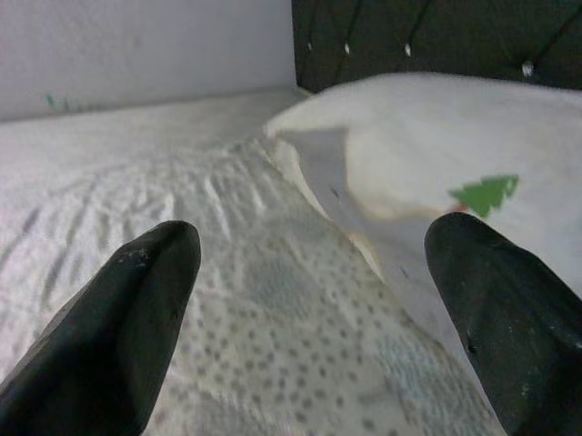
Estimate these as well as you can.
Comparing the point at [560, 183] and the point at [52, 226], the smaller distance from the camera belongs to the point at [560, 183].
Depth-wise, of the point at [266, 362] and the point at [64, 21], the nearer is the point at [266, 362].
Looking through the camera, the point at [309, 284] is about forty centimetres away.
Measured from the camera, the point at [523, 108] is thirty-four centimetres away.
